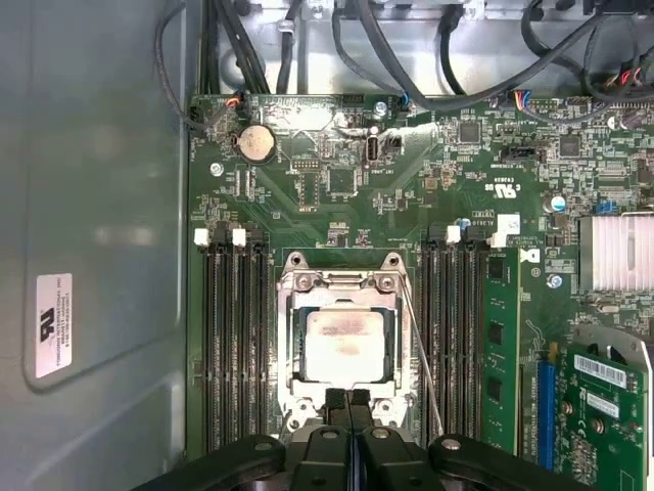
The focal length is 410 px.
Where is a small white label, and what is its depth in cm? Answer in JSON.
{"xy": [53, 342], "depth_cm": 12.4}
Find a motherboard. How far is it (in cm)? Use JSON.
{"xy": [360, 222], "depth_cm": 23.3}
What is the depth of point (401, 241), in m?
0.23
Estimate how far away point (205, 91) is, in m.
0.25
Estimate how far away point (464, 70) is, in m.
0.25
